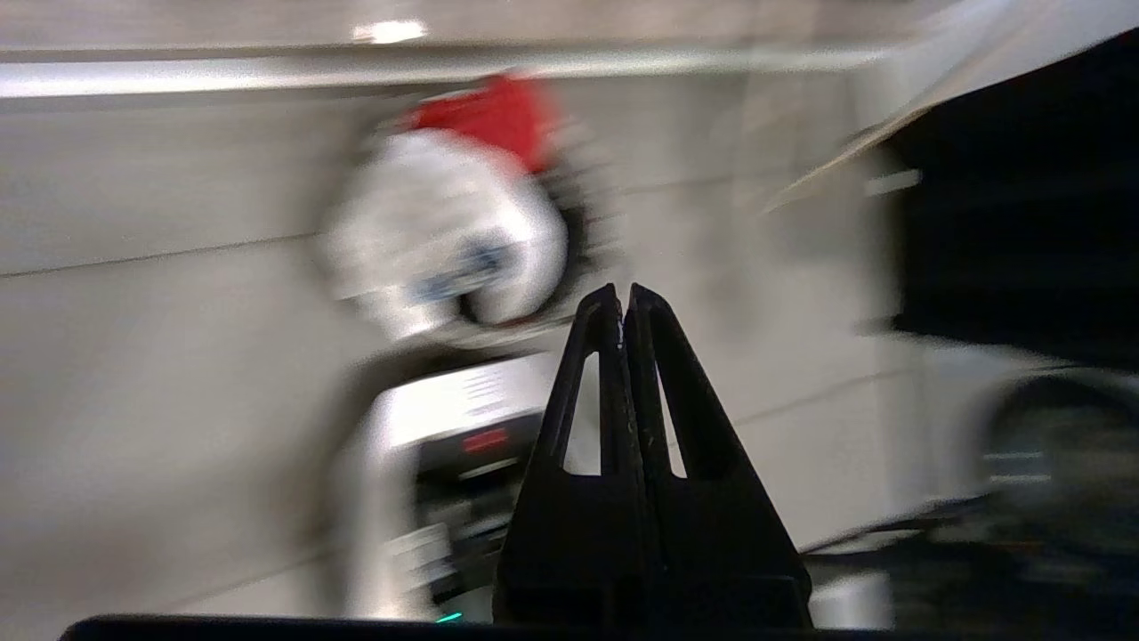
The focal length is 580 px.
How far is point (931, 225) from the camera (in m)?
0.778
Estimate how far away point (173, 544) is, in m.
1.038
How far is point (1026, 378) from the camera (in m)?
1.326
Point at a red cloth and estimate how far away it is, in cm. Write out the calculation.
Pixel: (500, 114)
Opposite edges: (479, 140), (504, 75)
Apparent size = √((504 − 479)² + (140 − 75)²) = 70 px
True size ≈ 9.7 cm
Distance = focal length × true size / apparent size = 580 × 9.7 / 70 = 80.4 cm
